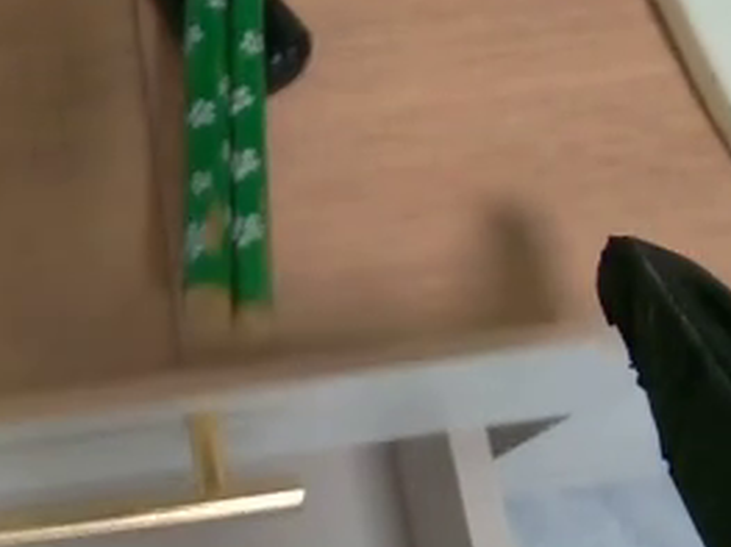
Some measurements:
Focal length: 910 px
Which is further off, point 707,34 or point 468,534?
point 468,534

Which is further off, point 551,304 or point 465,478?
point 465,478

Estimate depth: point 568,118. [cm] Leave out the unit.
17.7

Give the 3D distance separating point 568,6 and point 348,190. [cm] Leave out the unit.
5.9

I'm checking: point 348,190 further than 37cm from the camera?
no

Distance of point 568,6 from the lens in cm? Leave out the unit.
18.6

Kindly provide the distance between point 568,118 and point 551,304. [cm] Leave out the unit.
3.6

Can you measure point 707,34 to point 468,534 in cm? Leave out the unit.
27.9

